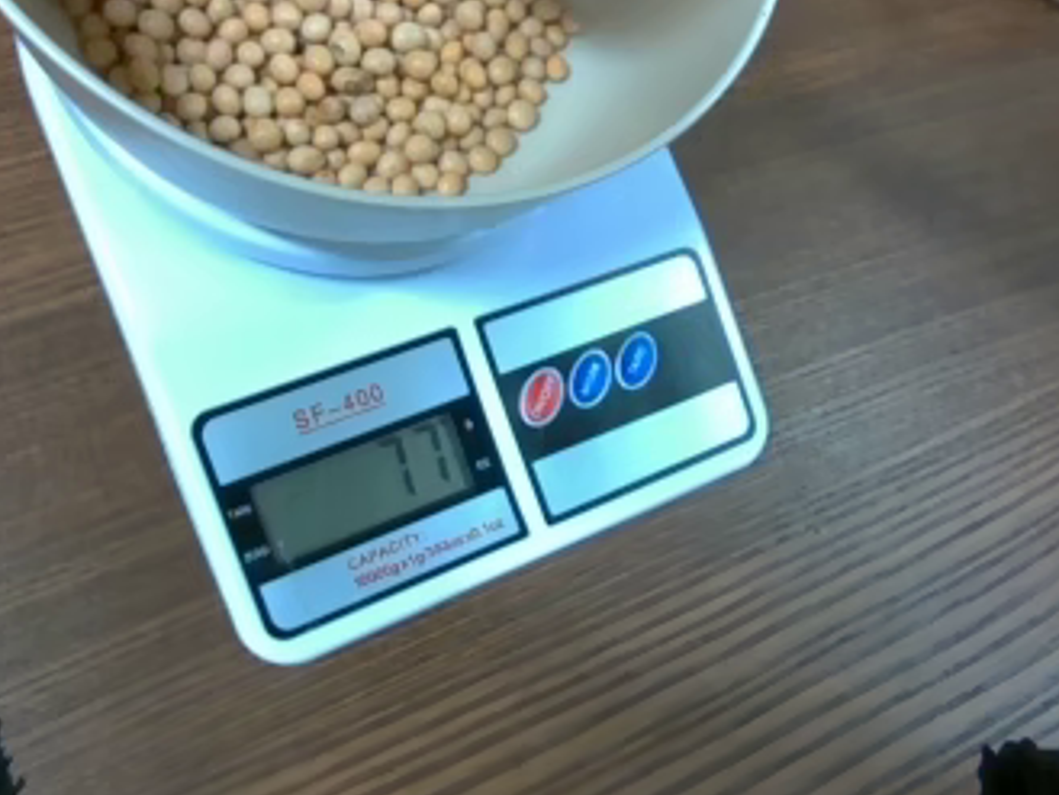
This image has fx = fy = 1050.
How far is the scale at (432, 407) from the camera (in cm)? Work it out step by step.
Actual span ≈ 15.1 cm
Edges: (136, 368), (675, 164)
Apparent span = sqrt((675 - 136)^2 + (368 - 164)^2) = 576 px
Distance = focal length * actual span / apparent span = 1050 * 15.1 / 576 = 27.5 cm
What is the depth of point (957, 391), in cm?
33.2
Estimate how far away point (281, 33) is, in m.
0.222
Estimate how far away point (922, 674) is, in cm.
30.9
